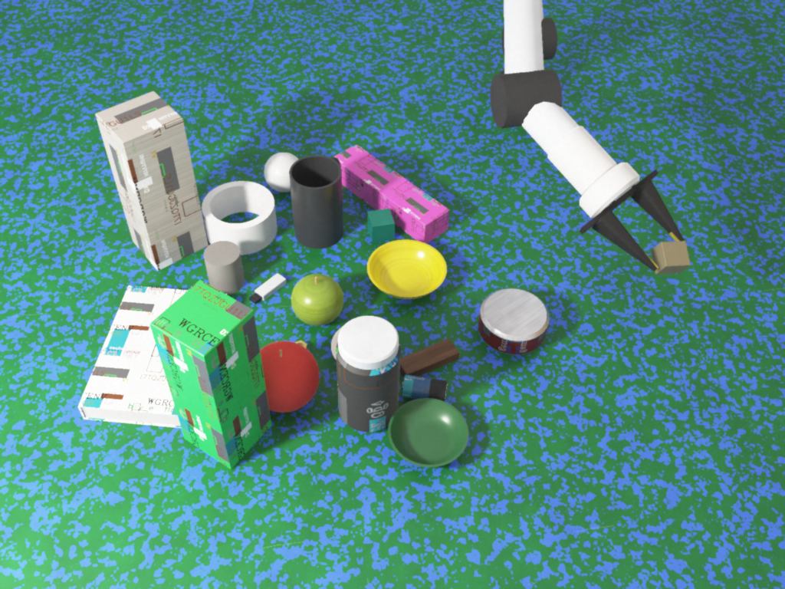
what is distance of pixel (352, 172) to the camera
1172 millimeters

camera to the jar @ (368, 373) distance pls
840 millimeters

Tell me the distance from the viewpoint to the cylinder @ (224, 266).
1022 millimeters

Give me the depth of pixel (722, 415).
953 millimeters

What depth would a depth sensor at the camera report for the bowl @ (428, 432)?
923 millimeters

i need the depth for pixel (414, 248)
1098 millimeters

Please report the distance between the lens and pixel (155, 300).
1017 millimeters

